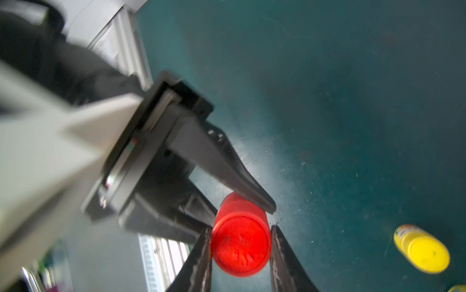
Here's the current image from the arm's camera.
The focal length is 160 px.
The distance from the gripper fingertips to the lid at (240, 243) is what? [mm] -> 8 millimetres
